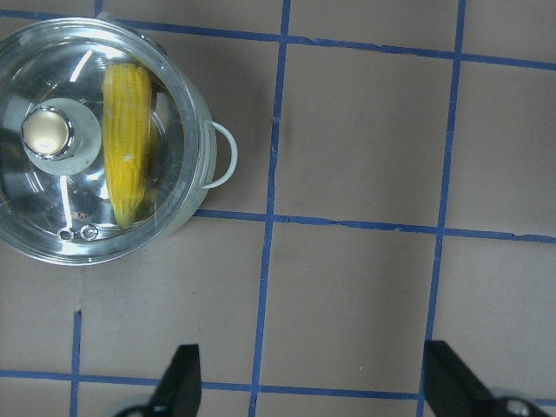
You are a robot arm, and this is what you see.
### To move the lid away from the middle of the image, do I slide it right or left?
left

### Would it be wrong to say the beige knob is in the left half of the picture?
no

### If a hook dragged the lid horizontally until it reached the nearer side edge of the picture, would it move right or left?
left

